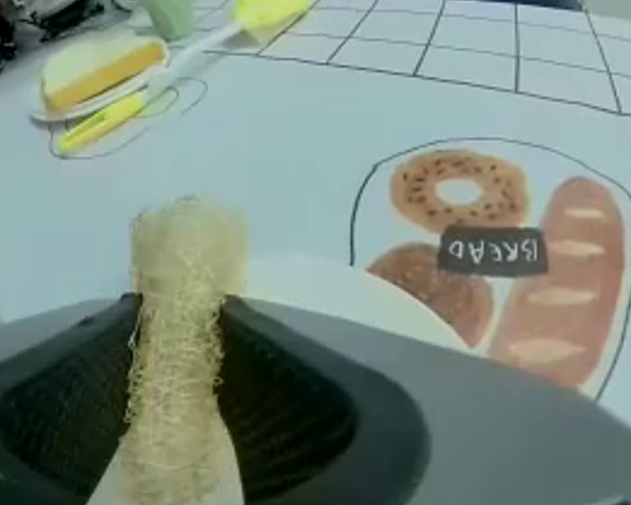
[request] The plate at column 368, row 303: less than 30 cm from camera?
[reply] Yep.
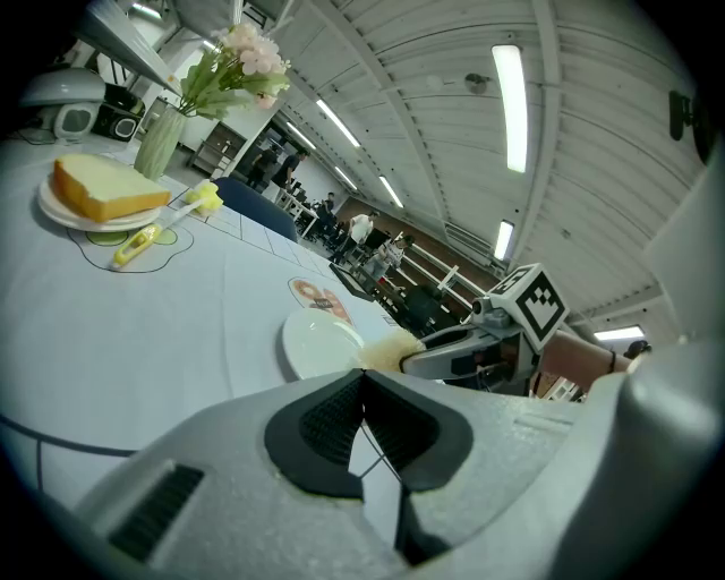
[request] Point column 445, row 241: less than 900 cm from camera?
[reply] Yep.
